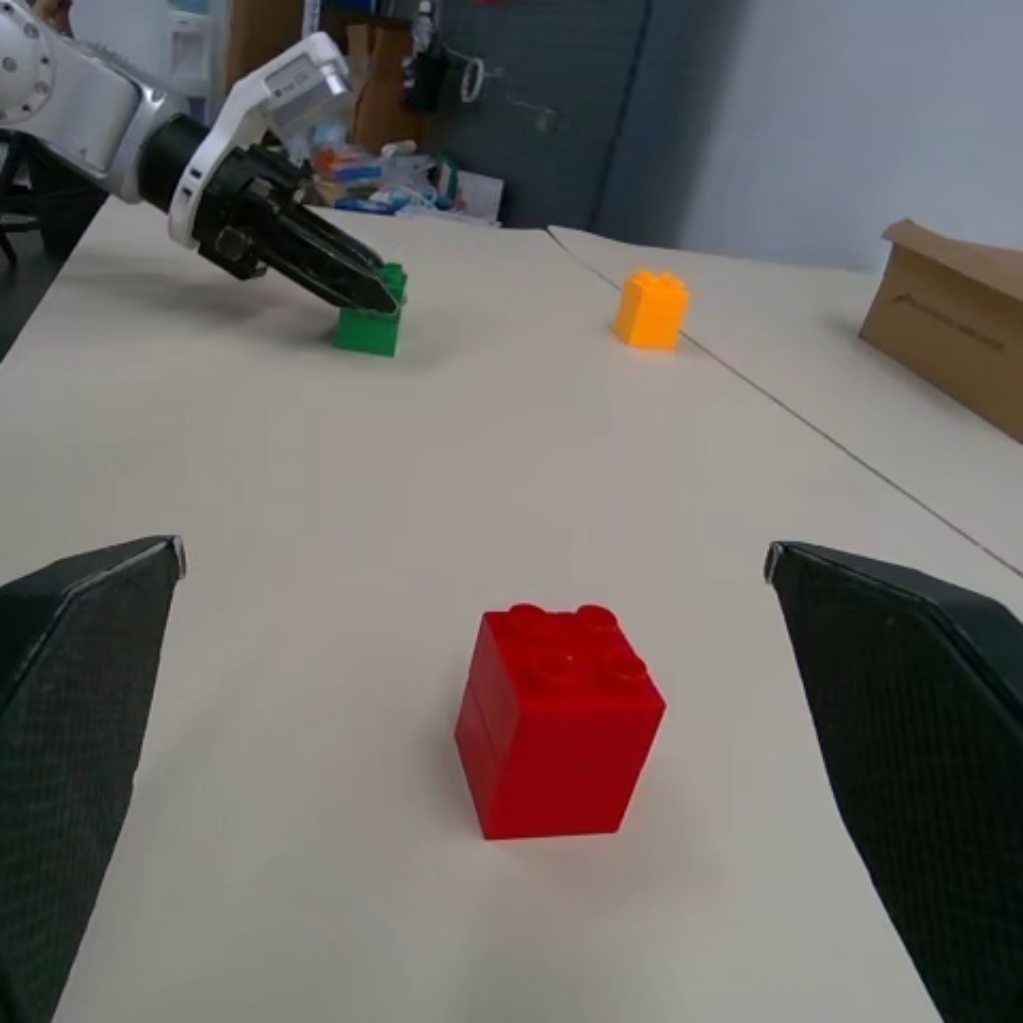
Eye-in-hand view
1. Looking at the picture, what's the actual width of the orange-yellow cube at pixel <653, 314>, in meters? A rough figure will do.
0.04 m.
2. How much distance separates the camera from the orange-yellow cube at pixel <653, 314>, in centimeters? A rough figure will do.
51 cm.
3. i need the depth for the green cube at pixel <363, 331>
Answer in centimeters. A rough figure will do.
41 cm.
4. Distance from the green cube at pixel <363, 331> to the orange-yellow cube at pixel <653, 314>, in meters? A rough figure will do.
0.19 m.
